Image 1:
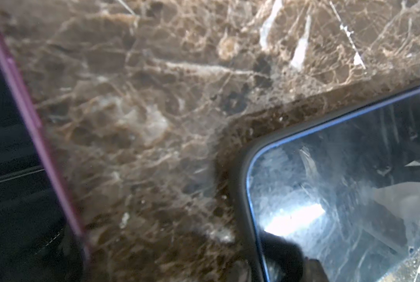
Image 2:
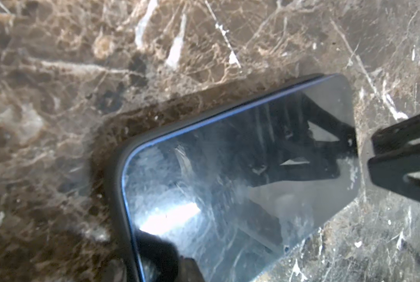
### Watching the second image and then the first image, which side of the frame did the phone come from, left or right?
left

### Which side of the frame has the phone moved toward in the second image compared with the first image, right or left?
left

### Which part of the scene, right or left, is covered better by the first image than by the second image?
left

